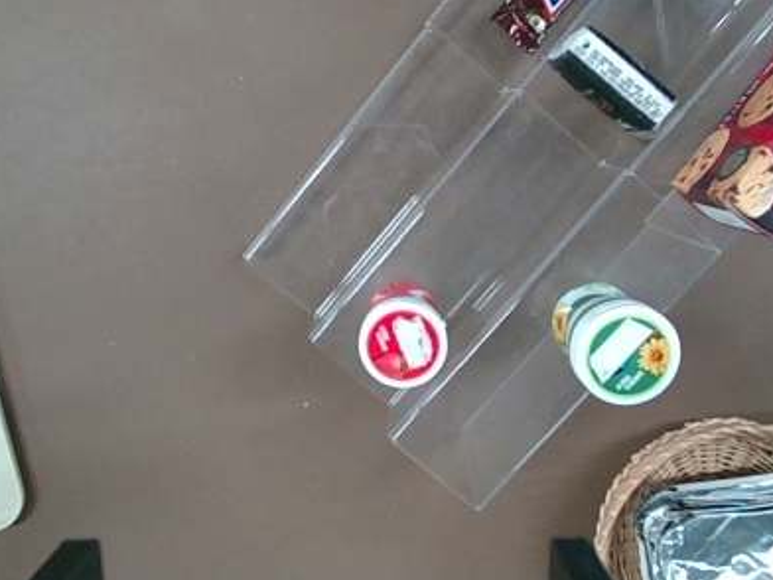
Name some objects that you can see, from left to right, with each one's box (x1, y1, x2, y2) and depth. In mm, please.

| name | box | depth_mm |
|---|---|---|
| white red round container | [357, 282, 450, 389] | 434 |
| chocolate bar | [550, 28, 676, 132] | 443 |
| white green round container | [552, 282, 680, 406] | 395 |

